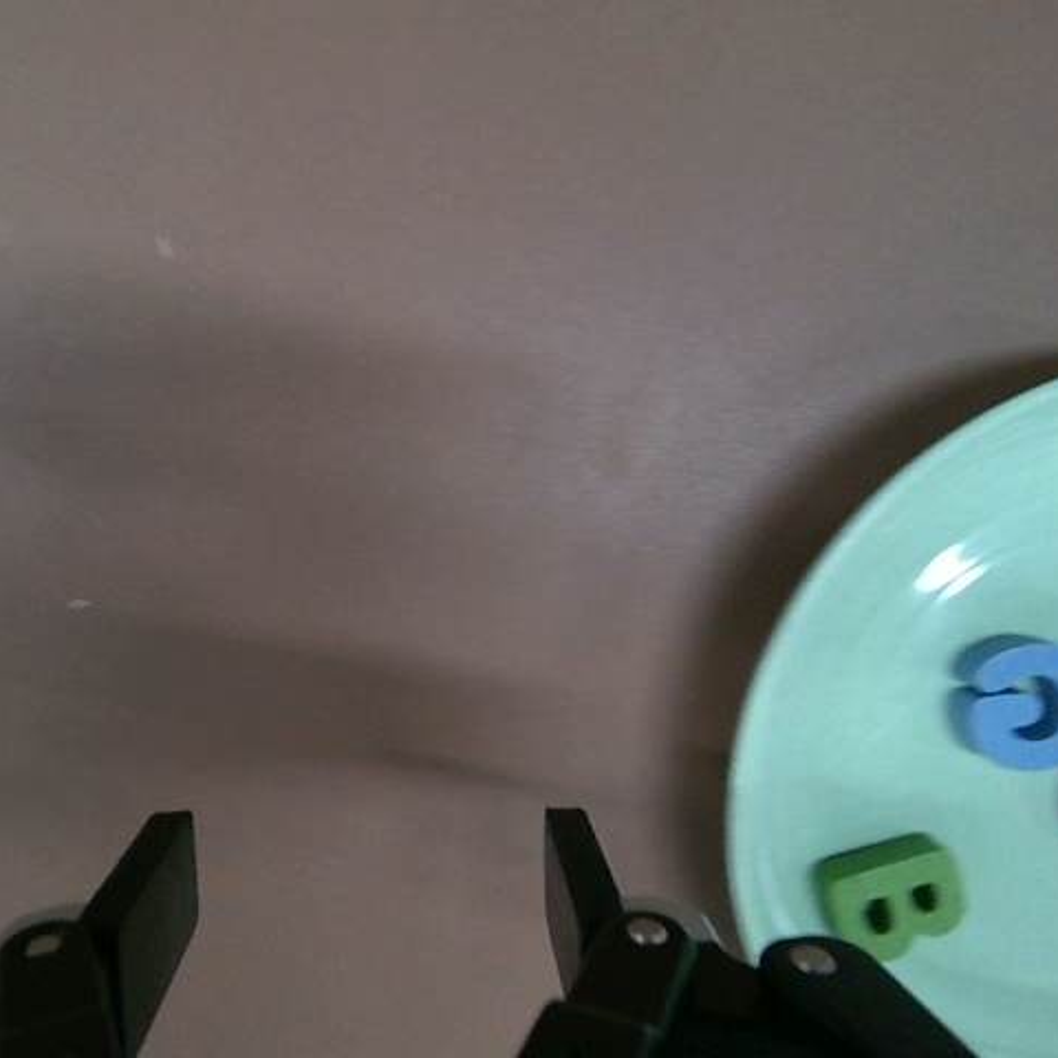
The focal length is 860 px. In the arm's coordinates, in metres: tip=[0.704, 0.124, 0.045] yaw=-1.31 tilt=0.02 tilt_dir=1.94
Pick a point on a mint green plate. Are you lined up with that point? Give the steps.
Mint green plate: at (995, 538)
Going straight down, the gripper lands at: (382, 756)
Gap right in the picture ≈ 0.140 m
Gap up in the picture ≈ 0.053 m
Picture right, in the arm's axes = (cos(yaw), sin(yaw)) = (cos(-1.31), sin(-1.31)) = (0.258, -0.966)
Picture up, in the arm's axes = (-sin(yaw), cos(yaw)) = (0.966, 0.258)
Move = gap right × picture right + gap up × picture up = 0.140 × (0.258, -0.966) + 0.053 × (0.966, 0.258) = (0.087, -0.122) m
Goal = tip + move = (0.704, 0.124) + (0.087, -0.122) = (0.791, 0.002) m
Distance to move = √(0.087² + (-0.122)²) = 0.150 m
Lined up (within 0.02 m)? 0.150 ≥ 0.02, so no
